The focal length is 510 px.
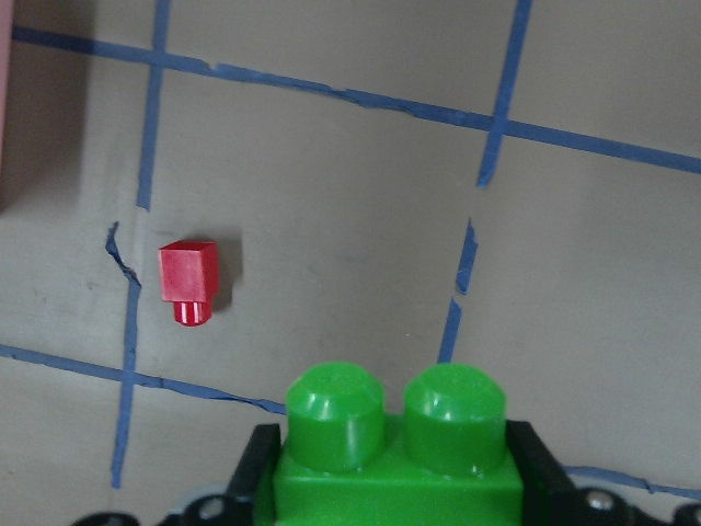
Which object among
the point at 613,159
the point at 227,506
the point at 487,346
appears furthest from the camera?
the point at 487,346

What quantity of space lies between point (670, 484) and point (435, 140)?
1.058 feet

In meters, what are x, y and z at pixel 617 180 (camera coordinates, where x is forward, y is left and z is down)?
(0.349, -0.181, -0.057)

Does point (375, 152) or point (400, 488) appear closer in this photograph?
point (400, 488)

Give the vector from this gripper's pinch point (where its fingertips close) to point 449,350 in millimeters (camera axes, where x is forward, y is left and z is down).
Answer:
(221, -61, 7)

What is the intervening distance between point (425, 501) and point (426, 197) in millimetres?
257

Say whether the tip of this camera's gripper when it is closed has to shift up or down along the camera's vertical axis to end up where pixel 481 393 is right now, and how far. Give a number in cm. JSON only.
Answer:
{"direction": "up", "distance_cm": 2.4}

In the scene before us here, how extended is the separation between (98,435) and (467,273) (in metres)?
0.32

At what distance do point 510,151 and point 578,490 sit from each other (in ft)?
0.90

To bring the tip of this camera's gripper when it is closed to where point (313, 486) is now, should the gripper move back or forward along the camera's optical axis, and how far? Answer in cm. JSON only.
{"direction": "back", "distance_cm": 3.1}

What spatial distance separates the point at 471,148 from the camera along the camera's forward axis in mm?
350

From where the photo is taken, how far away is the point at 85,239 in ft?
1.25

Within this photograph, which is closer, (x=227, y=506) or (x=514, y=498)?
(x=227, y=506)

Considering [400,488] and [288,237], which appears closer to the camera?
[400,488]

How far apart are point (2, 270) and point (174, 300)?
0.15 meters

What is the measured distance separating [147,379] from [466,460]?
336 millimetres

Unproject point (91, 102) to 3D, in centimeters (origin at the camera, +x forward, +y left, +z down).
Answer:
(35.9, 18.5, -11.4)

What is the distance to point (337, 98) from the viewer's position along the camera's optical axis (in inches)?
13.72

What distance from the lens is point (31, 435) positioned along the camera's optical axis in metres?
0.42

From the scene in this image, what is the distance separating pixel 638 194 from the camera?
35.0cm

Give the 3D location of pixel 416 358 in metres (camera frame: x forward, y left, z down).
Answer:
(0.384, -0.048, 0.072)

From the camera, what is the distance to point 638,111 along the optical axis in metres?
0.34

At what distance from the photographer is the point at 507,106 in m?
0.34

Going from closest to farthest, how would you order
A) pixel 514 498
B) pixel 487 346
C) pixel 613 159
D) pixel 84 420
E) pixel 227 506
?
pixel 227 506
pixel 514 498
pixel 613 159
pixel 487 346
pixel 84 420

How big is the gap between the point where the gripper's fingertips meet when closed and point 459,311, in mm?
226

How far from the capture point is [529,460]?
0.423 ft

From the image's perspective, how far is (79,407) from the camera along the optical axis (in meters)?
0.41
